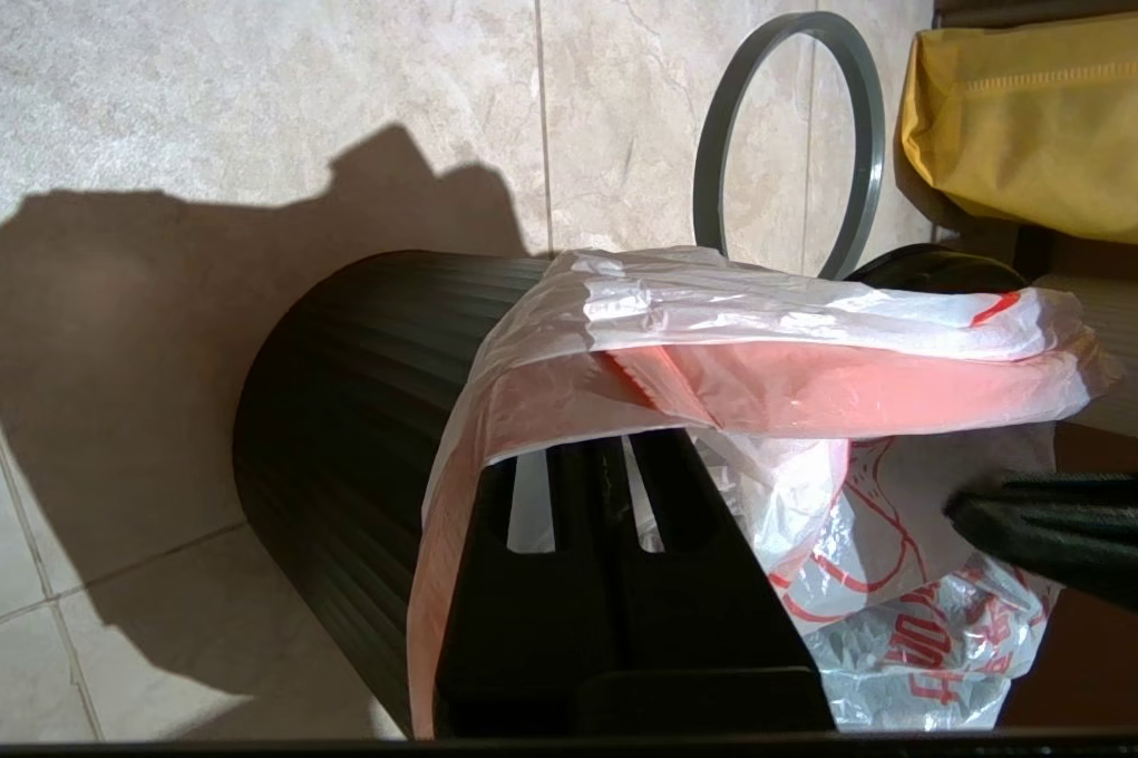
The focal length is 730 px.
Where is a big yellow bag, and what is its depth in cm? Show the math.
Pixel: (1060, 109)
Endpoints: (1057, 23), (1057, 229)
Span in pixels = 229 − 23 = 206 px
Physical span ≈ 17.7 cm
Depth = focal length × physical span / span in pixels = 730 × 17.7 / 206 = 62.7 cm
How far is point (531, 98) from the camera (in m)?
0.409
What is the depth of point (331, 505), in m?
0.239
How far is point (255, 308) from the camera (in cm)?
34.9
